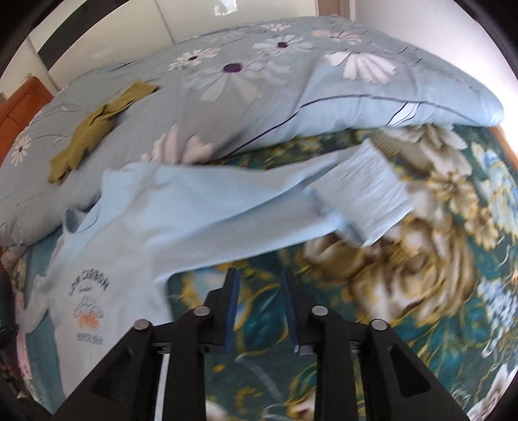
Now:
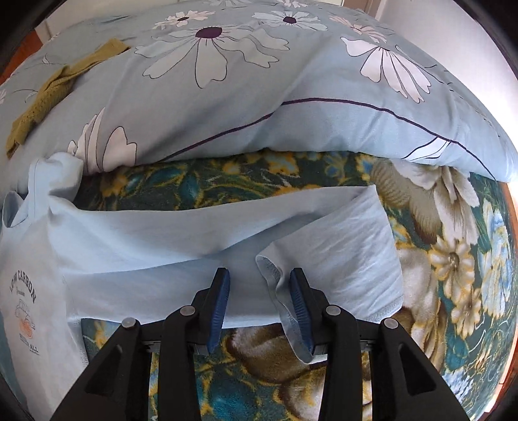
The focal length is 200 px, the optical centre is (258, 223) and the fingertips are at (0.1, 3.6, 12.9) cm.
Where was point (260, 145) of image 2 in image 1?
[293, 134]
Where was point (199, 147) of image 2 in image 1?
[256, 141]
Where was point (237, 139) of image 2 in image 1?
[278, 133]
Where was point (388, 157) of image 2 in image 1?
[377, 127]
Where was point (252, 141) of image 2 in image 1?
[287, 133]
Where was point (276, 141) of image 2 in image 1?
[302, 130]
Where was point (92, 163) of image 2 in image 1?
[170, 164]
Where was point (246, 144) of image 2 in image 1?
[284, 135]
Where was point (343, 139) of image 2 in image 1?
[343, 121]
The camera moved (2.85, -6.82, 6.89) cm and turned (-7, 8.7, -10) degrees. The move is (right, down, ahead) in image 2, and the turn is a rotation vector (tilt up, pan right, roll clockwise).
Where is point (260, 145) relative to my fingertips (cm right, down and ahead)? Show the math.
Match in image 1: (293, 134)
Lens distortion: too large to triangulate
Estimated depth ≈ 14.1 cm
Right of the camera ≈ 0.2 cm
Down from the camera ≈ -5.8 cm
Offset = (right, down, depth) - fingertips = (0.2, -5.8, 14.1) - (0.1, 3.6, 12.9) = (0.1, -9.4, 1.2) cm
Between the fingers? no
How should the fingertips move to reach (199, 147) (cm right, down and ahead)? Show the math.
Match in image 1: (256, 141)
Lens distortion: too large to triangulate
Estimated depth ≈ 13.7 cm
Right of the camera ≈ -4.4 cm
Down from the camera ≈ -5.6 cm
Offset = (right, down, depth) - fingertips = (-4.4, -5.6, 13.7) - (0.1, 3.6, 12.9) = (-4.5, -9.2, 0.8) cm
Between the fingers? no
